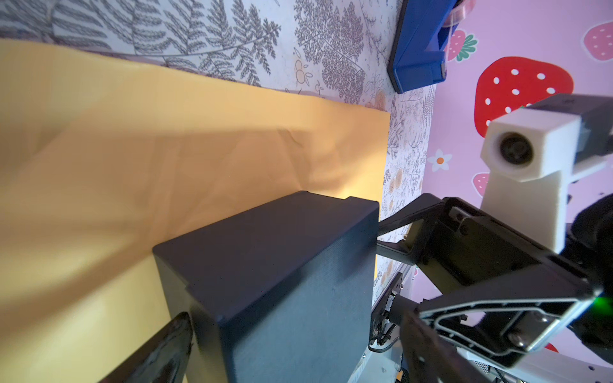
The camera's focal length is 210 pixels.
What is the distance between the camera and point (52, 66)? [cm]
7.9 cm.
Guess how far point (274, 165) is from the lens. [cm]
16.8 cm.
Quick one: depth of point (193, 67)? [cm]
11.4 cm.
For this image, is point (233, 288) less than 10 cm away from the camera?
Yes.
depth of point (465, 226)
[cm]
17.2 cm.
does the camera sit more than 5 cm from point (538, 110)
Yes.
Does point (359, 285) lie beyond 10 cm of the camera?
Yes.
Q: distance between point (52, 66) and point (274, 165)? [cm]
11.6 cm.
